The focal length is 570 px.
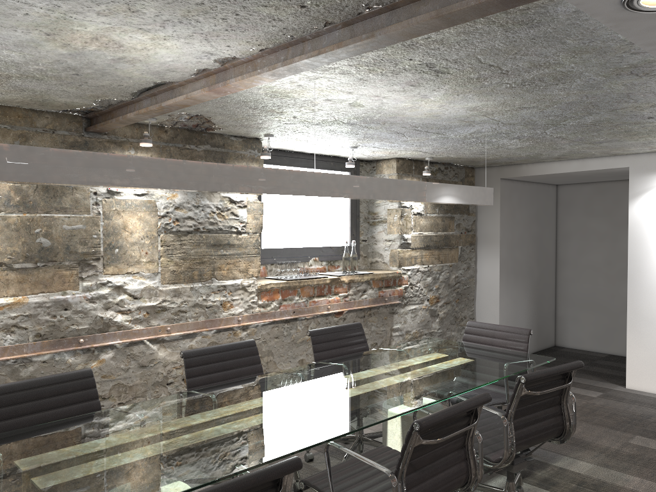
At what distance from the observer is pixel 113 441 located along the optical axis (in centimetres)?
206

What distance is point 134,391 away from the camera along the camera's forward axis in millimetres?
3608

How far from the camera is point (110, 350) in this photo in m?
3.50

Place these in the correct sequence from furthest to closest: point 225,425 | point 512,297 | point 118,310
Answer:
point 512,297 → point 118,310 → point 225,425

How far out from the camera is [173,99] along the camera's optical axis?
2605mm

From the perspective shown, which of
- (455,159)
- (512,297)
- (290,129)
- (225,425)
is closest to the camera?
(225,425)

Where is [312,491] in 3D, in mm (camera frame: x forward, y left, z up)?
(3205, 89, -1383)

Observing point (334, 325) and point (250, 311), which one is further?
point (334, 325)

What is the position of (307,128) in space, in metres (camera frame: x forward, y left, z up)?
(3.80, 0.13, 0.79)

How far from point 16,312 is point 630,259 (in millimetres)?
4933

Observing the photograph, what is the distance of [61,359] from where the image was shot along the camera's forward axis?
3292 mm

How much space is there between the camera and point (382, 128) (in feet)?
12.5

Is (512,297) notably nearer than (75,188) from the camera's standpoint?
No

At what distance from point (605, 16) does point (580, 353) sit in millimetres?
6002

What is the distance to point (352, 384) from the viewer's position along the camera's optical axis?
2.81 metres

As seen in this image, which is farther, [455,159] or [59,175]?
[455,159]

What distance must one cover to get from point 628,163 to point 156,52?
14.9 ft

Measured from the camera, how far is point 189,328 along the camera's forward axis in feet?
12.6

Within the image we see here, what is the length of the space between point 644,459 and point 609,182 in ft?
12.6

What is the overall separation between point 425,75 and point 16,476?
215 cm

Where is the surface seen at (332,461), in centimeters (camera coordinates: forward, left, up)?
(361, -3, -137)

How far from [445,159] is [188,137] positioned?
2.73 m

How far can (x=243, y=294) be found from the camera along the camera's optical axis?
4169 mm
